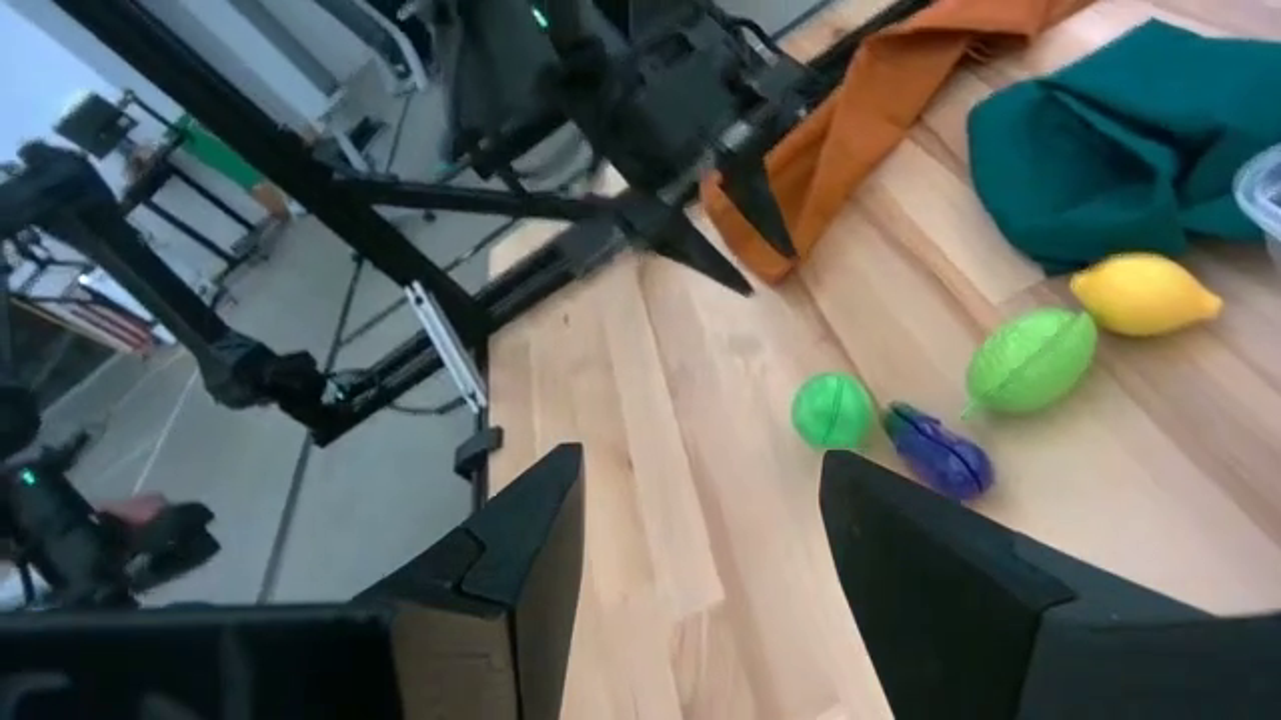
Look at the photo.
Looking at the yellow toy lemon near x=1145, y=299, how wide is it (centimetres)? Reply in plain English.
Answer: The yellow toy lemon near x=1145, y=299 is roughly 4.2 centimetres across.
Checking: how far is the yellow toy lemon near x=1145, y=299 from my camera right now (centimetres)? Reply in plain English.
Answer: The range from the camera to the yellow toy lemon near x=1145, y=299 is 33.4 centimetres.
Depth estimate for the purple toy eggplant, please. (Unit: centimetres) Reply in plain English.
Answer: The camera sees the purple toy eggplant at a depth of 34.6 centimetres.
